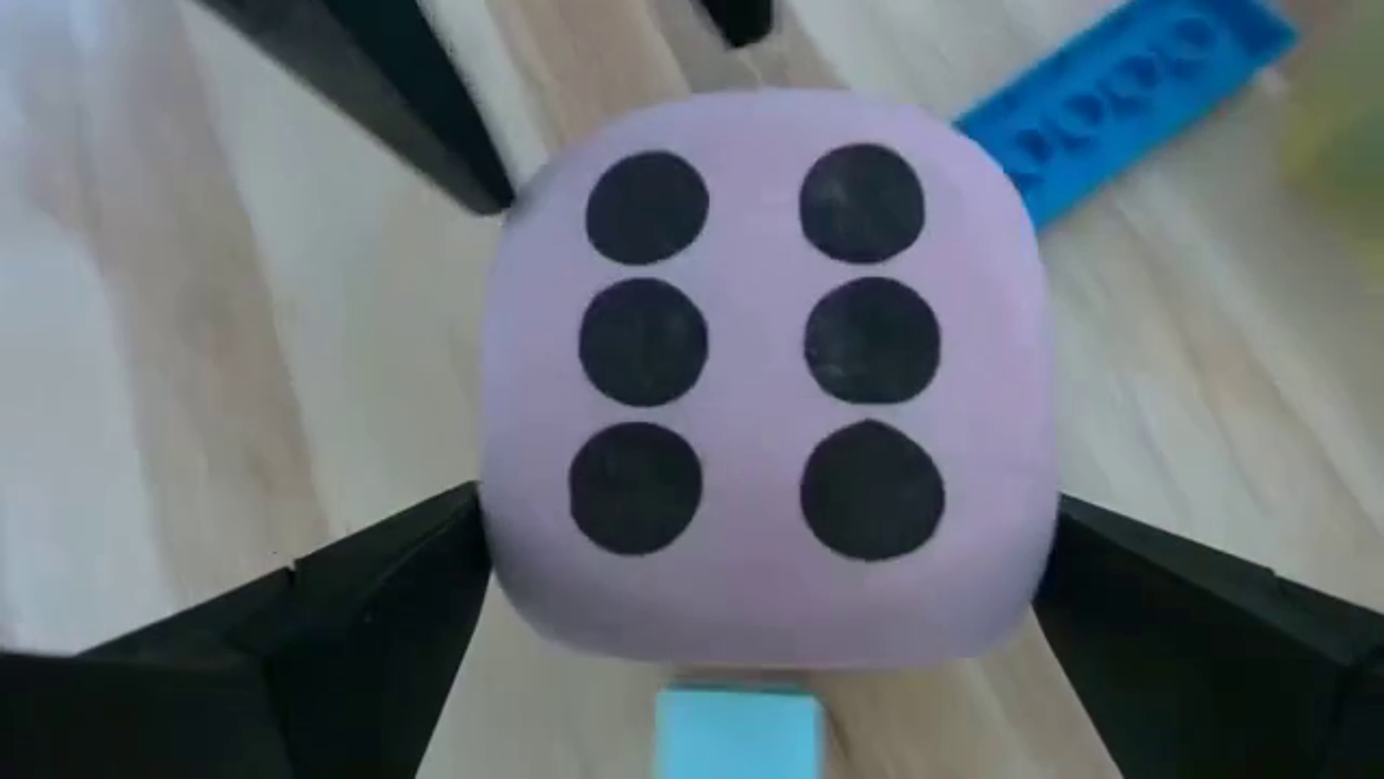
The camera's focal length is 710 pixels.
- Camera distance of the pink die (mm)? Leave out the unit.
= 86
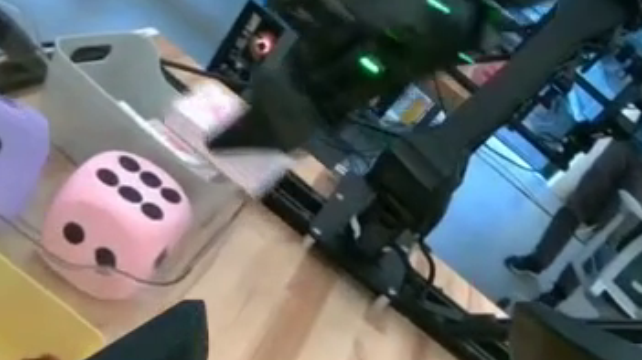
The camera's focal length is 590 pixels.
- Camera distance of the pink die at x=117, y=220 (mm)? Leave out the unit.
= 392
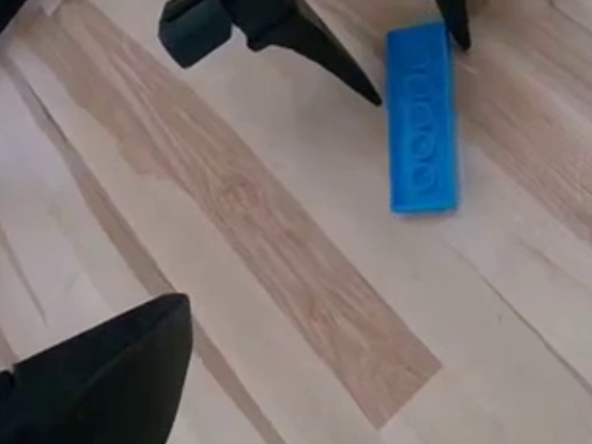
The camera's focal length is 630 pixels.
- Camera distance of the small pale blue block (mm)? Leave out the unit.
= 320
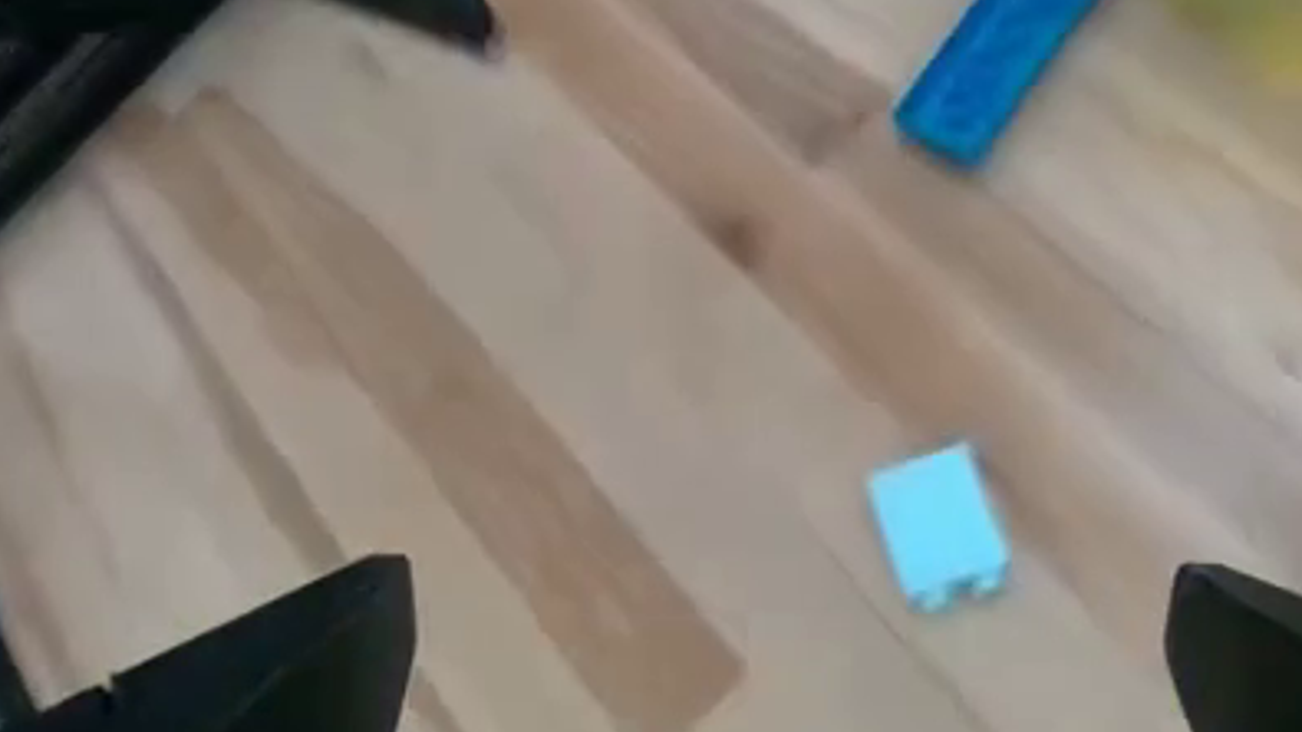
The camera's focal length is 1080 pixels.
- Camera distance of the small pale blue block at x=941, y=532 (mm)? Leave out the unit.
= 318
